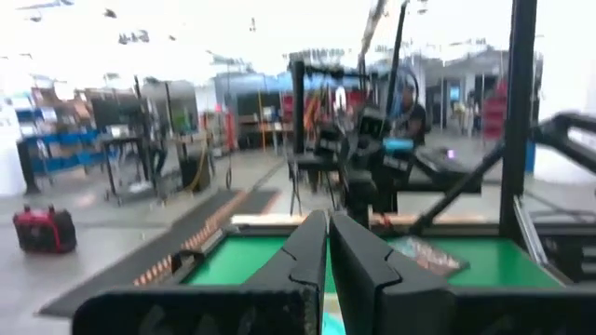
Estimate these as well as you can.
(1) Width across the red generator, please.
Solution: 52 cm.
